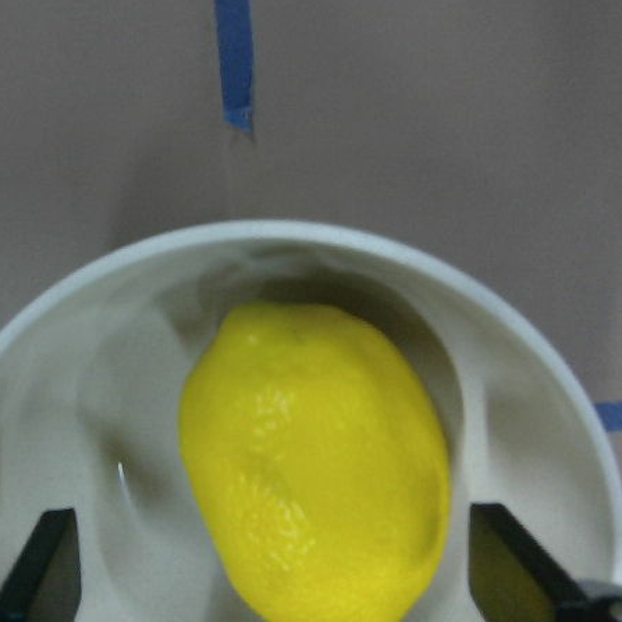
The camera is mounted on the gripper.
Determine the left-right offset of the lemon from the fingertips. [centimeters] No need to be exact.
right: 1
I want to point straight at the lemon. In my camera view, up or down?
up
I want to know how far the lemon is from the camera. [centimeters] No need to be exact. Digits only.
15
